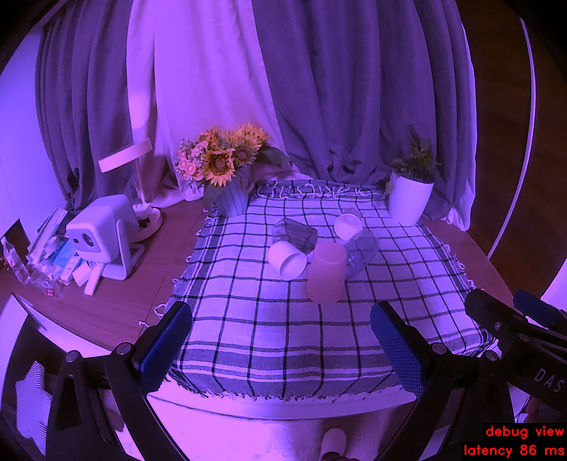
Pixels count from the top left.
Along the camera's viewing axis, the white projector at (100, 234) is 35.8 cm out.
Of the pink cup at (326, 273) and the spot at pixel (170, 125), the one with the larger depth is the spot at pixel (170, 125).
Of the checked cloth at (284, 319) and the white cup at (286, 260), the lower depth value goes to the checked cloth.
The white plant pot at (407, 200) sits 55.1 cm from the camera.
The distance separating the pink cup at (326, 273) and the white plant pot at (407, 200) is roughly 39.4 cm.
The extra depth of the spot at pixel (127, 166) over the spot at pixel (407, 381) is 64.1 cm.
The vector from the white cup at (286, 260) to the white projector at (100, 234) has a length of 42.0 cm.
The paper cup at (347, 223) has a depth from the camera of 53.4 cm.
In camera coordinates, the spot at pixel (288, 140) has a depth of 70.8 cm.
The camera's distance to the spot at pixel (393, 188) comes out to 56.9 cm.
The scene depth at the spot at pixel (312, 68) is 49.2 cm.
